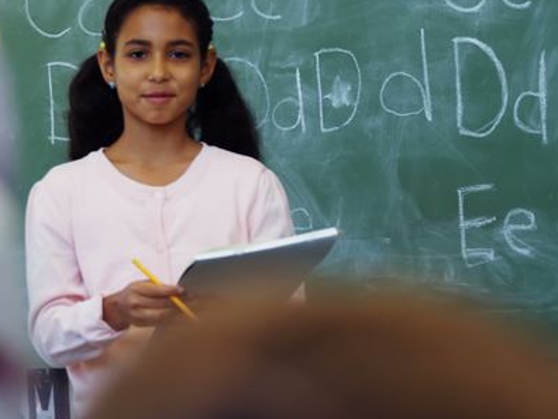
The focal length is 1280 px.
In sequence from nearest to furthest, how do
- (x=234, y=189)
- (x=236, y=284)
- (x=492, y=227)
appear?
(x=236, y=284) → (x=234, y=189) → (x=492, y=227)

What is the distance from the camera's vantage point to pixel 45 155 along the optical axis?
302 cm

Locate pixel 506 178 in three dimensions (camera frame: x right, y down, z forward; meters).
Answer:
(0.50, -0.07, 2.92)

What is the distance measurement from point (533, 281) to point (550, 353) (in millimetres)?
2744

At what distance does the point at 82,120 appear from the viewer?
2726 mm

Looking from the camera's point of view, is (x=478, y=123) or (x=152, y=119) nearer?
(x=152, y=119)

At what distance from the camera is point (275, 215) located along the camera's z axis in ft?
8.04

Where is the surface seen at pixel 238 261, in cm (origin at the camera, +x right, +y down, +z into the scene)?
(-6, 8, 193)

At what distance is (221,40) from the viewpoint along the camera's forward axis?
2965mm

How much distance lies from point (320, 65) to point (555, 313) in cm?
75

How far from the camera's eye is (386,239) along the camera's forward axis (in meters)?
2.94

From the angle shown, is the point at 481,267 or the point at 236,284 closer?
the point at 236,284

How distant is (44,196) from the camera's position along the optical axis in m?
2.41

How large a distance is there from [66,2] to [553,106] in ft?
3.68

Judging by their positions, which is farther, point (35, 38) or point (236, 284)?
point (35, 38)

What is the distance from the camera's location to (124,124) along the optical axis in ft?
8.80

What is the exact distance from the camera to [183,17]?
2.54 meters

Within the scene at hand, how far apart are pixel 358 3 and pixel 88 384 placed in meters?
1.12

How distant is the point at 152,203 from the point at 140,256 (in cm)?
11

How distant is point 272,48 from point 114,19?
1.61ft

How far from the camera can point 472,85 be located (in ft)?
9.61

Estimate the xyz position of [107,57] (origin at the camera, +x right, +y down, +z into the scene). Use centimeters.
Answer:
(-35, -31, 262)

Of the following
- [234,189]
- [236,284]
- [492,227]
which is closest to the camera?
[236,284]
